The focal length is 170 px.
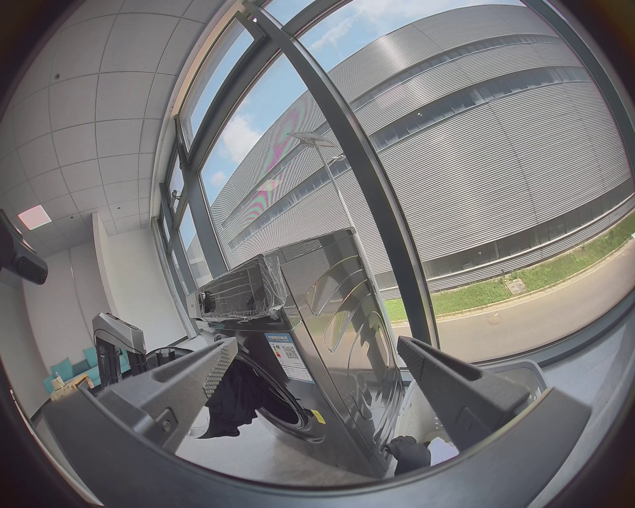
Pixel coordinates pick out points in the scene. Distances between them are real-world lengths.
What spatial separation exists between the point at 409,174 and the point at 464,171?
0.190 m

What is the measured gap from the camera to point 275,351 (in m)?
0.275

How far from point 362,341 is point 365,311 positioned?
0.079 meters

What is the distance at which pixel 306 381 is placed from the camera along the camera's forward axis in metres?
0.264

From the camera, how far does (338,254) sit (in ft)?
1.299

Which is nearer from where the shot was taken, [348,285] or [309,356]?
[309,356]

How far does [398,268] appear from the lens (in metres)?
0.500

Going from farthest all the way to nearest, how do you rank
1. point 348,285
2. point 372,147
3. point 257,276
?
point 372,147
point 348,285
point 257,276

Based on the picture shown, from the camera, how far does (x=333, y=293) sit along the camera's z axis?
0.350 meters

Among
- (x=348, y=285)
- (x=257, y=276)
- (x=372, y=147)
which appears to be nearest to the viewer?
(x=257, y=276)

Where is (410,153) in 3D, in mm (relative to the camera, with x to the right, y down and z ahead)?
(323, -346, 501)

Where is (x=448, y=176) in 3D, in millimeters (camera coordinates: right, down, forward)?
(435, -253, 458)

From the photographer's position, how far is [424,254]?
56.2 cm

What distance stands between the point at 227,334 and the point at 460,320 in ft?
2.646

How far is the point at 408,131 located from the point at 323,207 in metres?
0.437

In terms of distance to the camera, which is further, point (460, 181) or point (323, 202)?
point (323, 202)

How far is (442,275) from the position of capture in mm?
547

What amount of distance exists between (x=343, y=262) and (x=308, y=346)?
0.207 metres

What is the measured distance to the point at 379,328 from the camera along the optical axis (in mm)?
485

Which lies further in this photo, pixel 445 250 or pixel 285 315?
pixel 445 250

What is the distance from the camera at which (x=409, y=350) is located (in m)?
0.086

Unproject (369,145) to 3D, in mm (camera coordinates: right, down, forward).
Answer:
(185, -386, 542)

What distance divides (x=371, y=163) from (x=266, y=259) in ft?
1.447
